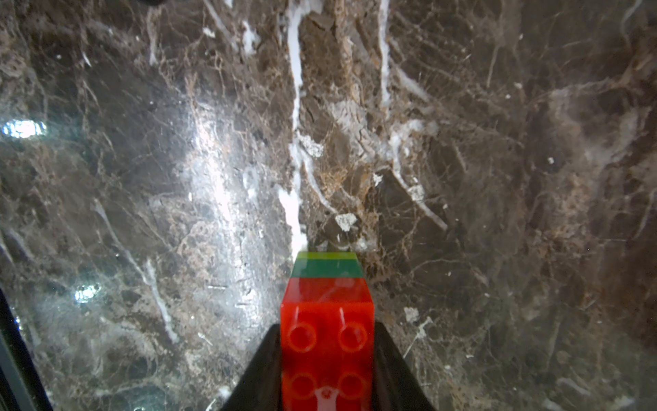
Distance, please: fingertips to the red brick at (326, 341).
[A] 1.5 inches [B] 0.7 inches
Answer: [B] 0.7 inches
